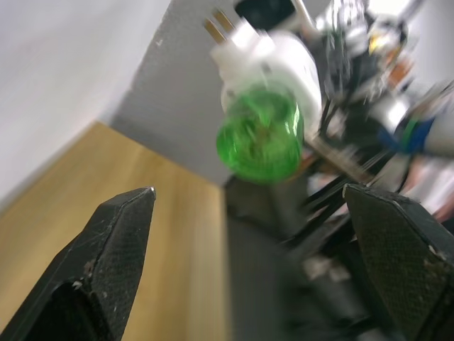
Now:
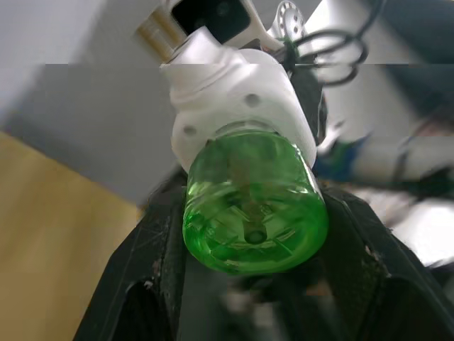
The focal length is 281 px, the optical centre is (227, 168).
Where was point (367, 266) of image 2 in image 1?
on the gripper
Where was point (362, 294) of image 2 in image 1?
on the gripper
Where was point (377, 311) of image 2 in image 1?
on the gripper
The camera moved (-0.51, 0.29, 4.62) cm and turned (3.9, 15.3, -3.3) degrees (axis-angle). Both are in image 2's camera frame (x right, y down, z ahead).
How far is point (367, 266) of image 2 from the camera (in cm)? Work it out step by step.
Match in image 1: it moves with the camera, so can't triangulate
Depth ≈ 6.3 cm
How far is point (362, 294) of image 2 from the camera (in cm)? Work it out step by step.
Match in image 1: it moves with the camera, so can't triangulate
Depth ≈ 6.5 cm
